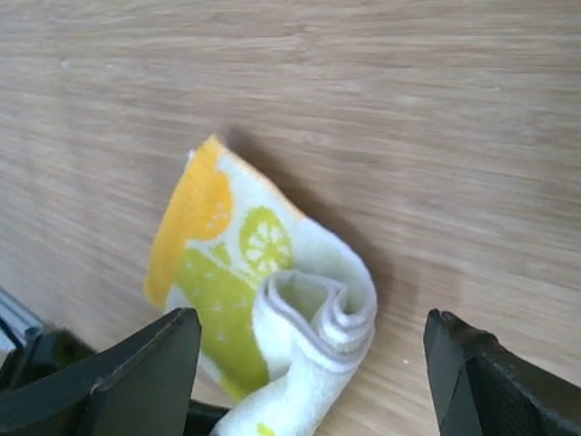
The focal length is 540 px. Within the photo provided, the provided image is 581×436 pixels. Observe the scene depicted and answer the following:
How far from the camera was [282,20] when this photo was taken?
0.241 meters

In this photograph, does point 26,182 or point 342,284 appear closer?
point 342,284

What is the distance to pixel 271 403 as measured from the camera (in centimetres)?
22.9

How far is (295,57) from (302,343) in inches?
4.84

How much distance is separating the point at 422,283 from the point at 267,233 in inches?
3.04

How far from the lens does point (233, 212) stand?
267mm

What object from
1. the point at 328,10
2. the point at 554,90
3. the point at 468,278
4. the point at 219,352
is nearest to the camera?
the point at 554,90

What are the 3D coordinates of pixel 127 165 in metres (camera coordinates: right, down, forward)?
(-0.108, -0.035, 0.372)

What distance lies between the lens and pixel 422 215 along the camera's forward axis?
0.692ft

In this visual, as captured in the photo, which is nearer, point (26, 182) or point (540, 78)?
point (540, 78)

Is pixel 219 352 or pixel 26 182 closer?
pixel 219 352

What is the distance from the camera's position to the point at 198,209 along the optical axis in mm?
276

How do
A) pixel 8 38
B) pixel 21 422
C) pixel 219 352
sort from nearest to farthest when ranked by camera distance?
pixel 21 422 < pixel 219 352 < pixel 8 38

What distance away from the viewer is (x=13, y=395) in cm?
8.4

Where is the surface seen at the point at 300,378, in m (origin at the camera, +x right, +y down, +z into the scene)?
(0.004, 0.064, 0.213)

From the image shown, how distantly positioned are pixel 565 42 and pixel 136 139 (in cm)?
26.6

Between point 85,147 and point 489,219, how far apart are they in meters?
0.319

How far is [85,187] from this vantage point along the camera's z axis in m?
0.430

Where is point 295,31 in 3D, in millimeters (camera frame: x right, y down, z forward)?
(2, -80, 237)

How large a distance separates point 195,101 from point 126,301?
19.6cm

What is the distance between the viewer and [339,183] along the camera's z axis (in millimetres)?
238

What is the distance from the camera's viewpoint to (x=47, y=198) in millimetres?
491

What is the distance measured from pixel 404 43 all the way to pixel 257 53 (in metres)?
0.081
